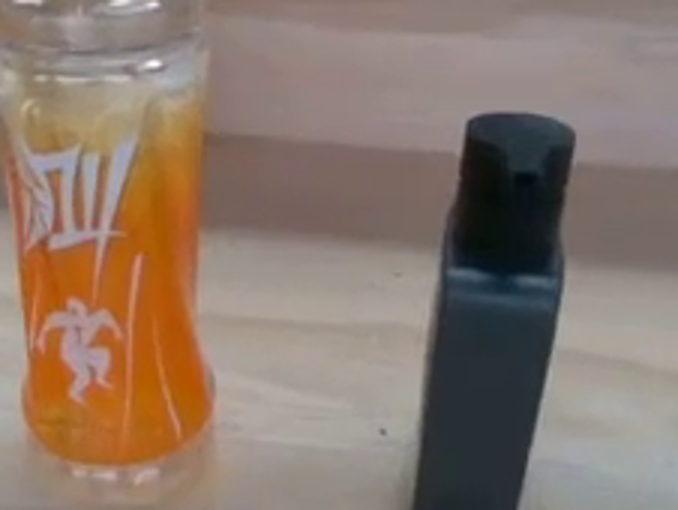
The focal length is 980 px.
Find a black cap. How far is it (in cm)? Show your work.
Position in the image: (514, 178)
Edges: (498, 271), (524, 114)
Size in pixels = sqrt((524 - 498)^2 + (271 - 114)^2) = 159 px
True size: about 4.2 cm
Distance = focal length * true size / size in pixels = 980 * 4.2 / 159 = 25.9 cm
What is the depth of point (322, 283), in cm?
49.0
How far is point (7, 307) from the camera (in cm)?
47.5
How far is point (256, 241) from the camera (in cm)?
52.6
